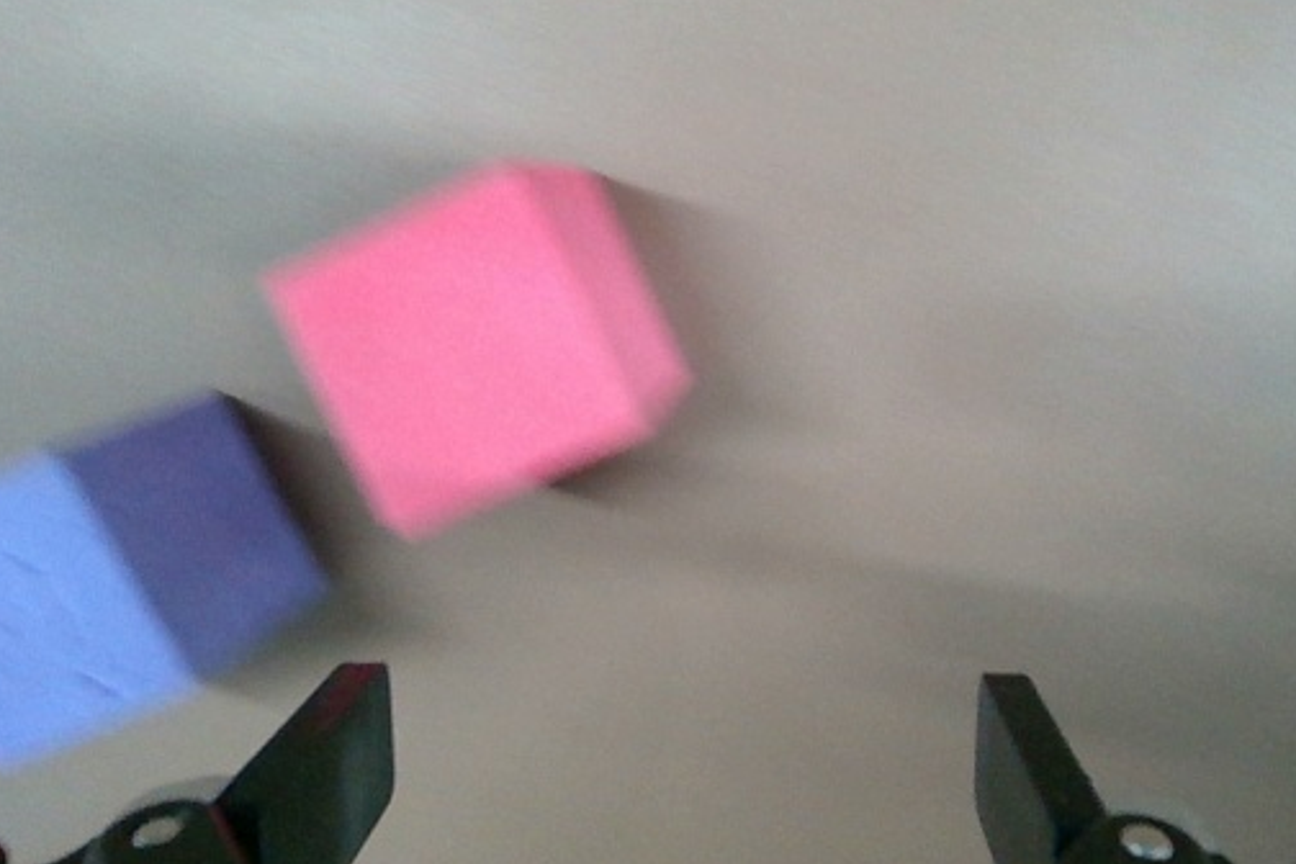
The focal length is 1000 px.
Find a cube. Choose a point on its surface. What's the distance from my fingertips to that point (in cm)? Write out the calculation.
Where the fingertips would meet: at (686, 722), depth ≈ 16.4 cm
Cube: at (487, 348), depth ≈ 20.3 cm
Ahead = object depth − fingertip depth = 20.3 − 16.4 = 3.9 cm
Right of the fingertips ≈ -4.3 cm
Down from the fingertips ≈ -6.2 cm
Straight-line distance = √(ahead² + right² + down²) = √(3.9² + (-4.3)² + (-6.2)²) = 8.5 cm
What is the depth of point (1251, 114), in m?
0.241
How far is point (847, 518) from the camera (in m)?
0.264
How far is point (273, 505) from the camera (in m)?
0.273
